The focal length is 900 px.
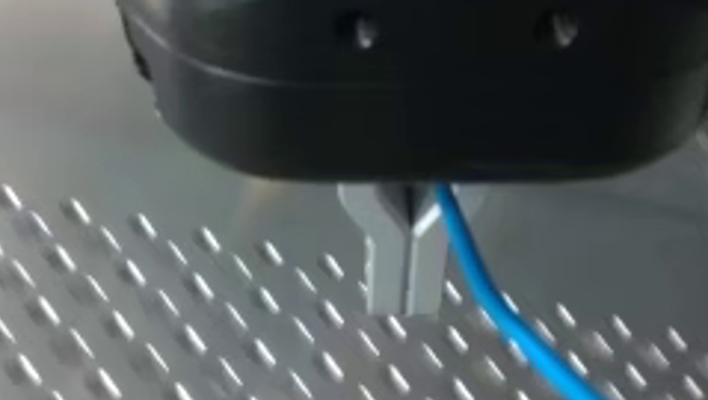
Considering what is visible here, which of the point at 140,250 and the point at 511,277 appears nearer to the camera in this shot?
the point at 140,250

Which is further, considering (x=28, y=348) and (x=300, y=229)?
(x=300, y=229)

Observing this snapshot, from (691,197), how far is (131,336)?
240 mm

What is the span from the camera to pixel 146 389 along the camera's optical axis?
0.766 ft

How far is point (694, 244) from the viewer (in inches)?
13.73

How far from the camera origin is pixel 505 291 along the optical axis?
0.984 ft

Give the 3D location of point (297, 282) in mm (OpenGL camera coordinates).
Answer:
(-17, -26, -276)

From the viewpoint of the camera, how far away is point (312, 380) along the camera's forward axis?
0.250 meters

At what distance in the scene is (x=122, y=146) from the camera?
11.79 inches

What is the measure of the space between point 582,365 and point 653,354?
3.0 centimetres

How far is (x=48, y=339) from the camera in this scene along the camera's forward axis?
236mm

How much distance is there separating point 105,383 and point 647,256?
0.204 metres

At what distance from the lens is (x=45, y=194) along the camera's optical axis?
0.274 m

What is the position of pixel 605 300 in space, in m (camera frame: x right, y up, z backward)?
(0.087, -0.035, -0.310)

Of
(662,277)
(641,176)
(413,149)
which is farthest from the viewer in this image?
(641,176)

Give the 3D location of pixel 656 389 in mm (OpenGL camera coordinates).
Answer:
(96, -60, -285)

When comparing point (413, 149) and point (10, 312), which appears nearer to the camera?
point (413, 149)

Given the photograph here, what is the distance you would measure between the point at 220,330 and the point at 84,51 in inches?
5.25

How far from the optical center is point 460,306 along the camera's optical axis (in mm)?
288

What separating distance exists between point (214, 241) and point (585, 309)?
4.97 inches

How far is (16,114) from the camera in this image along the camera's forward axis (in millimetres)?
297

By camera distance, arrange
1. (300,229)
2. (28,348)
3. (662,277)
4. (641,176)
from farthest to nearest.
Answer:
(641,176), (662,277), (300,229), (28,348)

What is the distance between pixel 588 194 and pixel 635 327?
0.067 metres
